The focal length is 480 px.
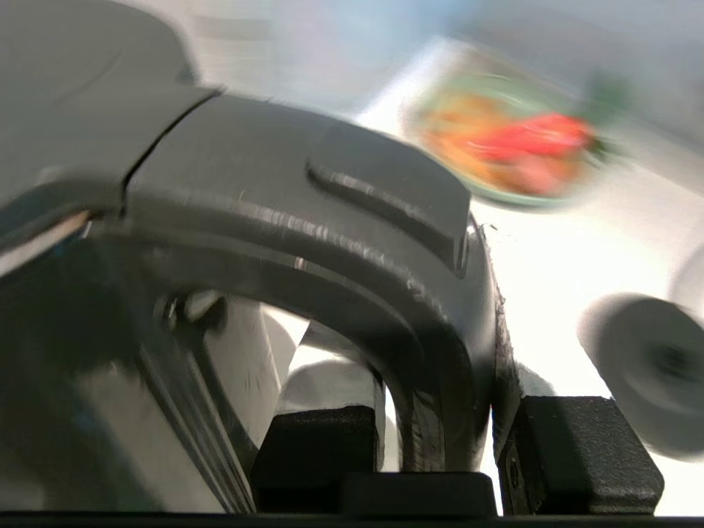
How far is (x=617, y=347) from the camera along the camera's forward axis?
1.289ft

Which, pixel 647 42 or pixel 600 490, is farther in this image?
pixel 647 42

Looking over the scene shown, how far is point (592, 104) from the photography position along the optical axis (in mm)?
550

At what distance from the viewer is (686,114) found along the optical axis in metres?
0.507

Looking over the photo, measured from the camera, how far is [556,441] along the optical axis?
0.069 m

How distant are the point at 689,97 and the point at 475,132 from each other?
24.0 centimetres

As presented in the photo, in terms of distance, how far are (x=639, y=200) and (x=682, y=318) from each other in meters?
0.157

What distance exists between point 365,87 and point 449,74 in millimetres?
102

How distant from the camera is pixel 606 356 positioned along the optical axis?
386 millimetres

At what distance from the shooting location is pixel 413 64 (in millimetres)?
581

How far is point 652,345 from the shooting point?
40.1 centimetres

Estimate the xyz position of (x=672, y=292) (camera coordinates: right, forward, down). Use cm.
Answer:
(31.7, 44.8, 2.8)

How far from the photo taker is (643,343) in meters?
0.401

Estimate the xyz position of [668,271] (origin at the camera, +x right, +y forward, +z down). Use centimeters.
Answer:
(32.5, 46.4, 0.8)

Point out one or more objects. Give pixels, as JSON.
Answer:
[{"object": "electric kettle", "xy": [325, 241]}]

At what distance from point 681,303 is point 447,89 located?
0.337 metres

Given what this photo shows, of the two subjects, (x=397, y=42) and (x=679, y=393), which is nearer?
(x=679, y=393)

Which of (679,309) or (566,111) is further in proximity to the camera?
(566,111)
